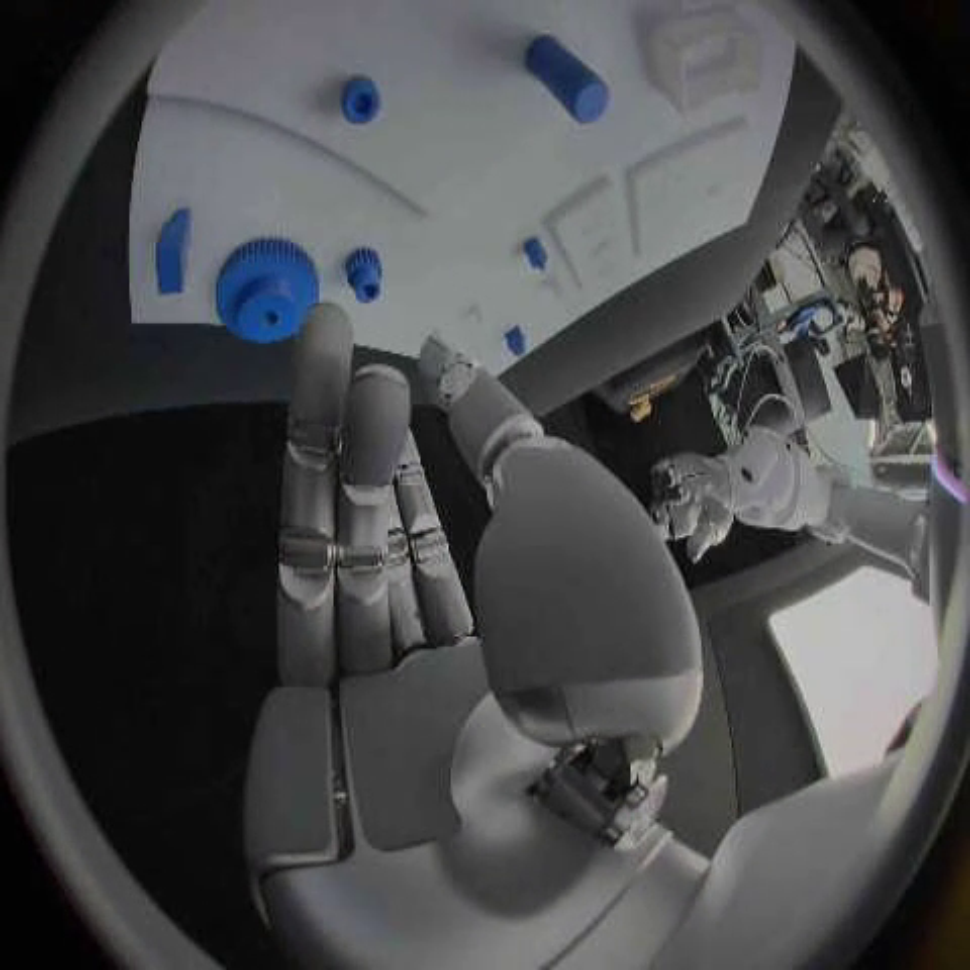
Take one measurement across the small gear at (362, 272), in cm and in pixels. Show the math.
True span ≈ 2.7 cm
Opposite edges: (362, 247), (362, 302)
Span in pixels = 302 - 247 = 55 px
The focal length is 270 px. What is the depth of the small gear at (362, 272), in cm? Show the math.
Depth = focal length · true span / span in pixels = 270 · 2.7 / 55 = 13.3 cm
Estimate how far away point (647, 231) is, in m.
0.174
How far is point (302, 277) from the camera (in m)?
0.111
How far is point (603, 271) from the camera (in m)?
0.216
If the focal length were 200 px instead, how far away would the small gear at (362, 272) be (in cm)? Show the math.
Depth = focal length · true span / span in pixels = 200 · 2.7 / 55 = 9.8 cm
